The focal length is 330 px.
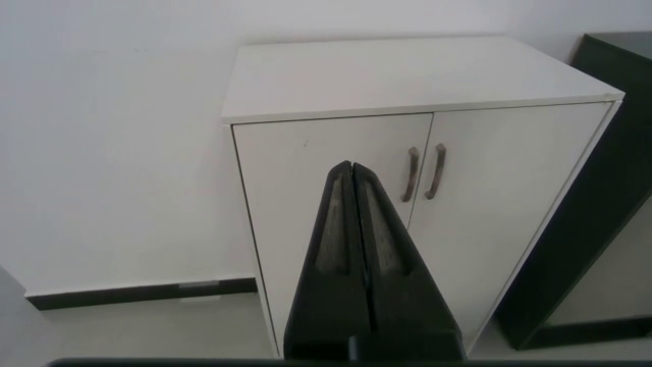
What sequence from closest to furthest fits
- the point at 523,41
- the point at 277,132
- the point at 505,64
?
the point at 277,132
the point at 505,64
the point at 523,41

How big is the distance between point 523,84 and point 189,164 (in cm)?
66.1

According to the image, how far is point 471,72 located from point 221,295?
0.966m

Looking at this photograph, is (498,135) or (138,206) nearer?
(498,135)

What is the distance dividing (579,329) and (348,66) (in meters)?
0.973

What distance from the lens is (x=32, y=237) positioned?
847 mm

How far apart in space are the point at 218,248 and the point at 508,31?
87.7 cm

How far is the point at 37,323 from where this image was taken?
1.001 meters

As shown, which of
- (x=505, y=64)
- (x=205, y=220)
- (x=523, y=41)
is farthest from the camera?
(x=205, y=220)

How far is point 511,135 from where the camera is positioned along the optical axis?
1.536 feet

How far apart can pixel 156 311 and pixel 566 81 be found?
46.46 inches

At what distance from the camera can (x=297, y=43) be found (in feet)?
1.986

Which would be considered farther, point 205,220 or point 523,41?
point 205,220

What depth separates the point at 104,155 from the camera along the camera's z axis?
71.4 centimetres

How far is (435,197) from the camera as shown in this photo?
535 millimetres

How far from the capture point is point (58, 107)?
63.7cm

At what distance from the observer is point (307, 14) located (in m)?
0.581

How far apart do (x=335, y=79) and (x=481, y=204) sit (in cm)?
32.0

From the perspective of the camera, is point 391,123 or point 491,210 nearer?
point 391,123

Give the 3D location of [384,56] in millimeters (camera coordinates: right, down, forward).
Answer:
(98, -220, 553)

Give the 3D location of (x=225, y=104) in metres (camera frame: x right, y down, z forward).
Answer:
(-0.124, -0.104, 0.412)

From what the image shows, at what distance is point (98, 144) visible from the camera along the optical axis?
2.286 ft

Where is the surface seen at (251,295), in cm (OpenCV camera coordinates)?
(-24.4, 35.0, 108.2)
